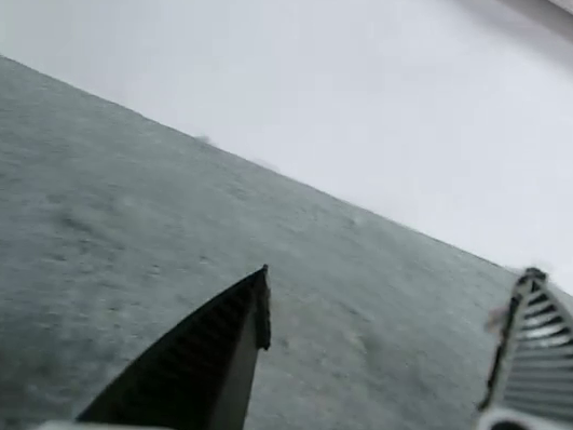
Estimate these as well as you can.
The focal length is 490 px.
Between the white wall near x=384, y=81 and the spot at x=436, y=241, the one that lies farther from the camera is the spot at x=436, y=241.
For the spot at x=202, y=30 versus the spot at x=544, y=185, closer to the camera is the spot at x=202, y=30.
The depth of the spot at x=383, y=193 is 479 mm.
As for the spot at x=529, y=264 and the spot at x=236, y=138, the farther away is the spot at x=529, y=264.
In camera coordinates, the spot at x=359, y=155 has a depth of 458 mm.
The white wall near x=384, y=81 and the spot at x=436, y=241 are 177 mm apart.
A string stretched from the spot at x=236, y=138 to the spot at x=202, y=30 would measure 97 mm.
